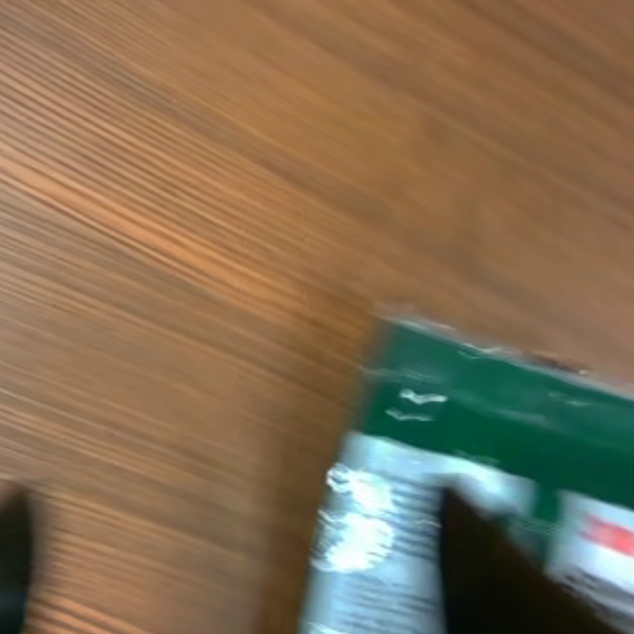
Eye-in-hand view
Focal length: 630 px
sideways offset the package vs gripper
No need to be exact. Right 120 millimeters.
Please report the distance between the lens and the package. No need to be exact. 202 millimeters.
